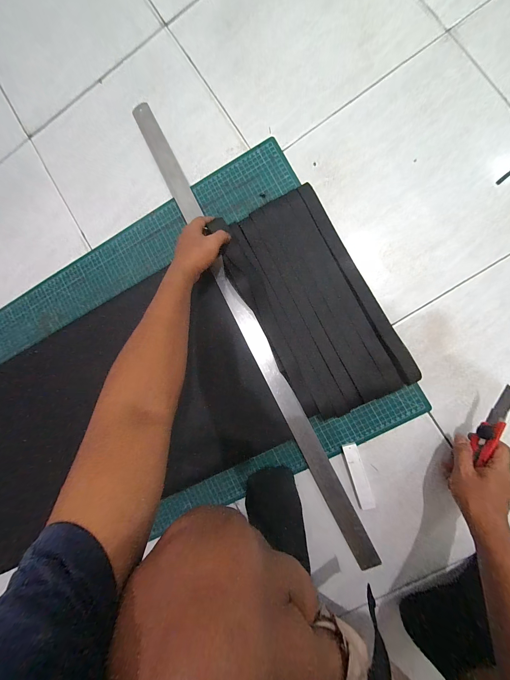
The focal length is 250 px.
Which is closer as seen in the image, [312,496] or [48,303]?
[312,496]

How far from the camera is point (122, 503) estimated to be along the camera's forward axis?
0.190 meters

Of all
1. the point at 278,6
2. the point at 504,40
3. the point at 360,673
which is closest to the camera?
the point at 360,673

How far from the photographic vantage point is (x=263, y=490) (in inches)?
18.53

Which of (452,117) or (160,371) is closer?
(160,371)

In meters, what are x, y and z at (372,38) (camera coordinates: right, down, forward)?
(0.218, -0.559, 0.458)

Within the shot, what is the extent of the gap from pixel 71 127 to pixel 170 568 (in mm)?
817

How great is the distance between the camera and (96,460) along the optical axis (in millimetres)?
215

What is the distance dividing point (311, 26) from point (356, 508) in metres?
0.901

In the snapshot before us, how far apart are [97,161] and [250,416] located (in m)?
0.636

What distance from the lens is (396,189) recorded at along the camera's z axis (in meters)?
0.453

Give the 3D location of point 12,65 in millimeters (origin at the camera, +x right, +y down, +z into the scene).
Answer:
(-547, -620, 558)

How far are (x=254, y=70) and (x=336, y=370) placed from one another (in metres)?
0.605

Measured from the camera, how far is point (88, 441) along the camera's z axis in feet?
0.770

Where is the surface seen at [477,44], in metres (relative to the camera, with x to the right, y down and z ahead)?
(0.393, -0.522, 0.436)

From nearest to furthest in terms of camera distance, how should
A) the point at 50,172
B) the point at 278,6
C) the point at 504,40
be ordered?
the point at 504,40 < the point at 278,6 < the point at 50,172

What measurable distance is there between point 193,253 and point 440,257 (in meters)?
0.432

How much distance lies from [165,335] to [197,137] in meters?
0.455

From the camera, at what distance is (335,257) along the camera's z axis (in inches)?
17.90

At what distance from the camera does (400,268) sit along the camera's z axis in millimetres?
451

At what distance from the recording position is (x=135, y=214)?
20.92 inches

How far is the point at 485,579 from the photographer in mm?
309

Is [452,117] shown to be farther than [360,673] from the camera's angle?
Yes
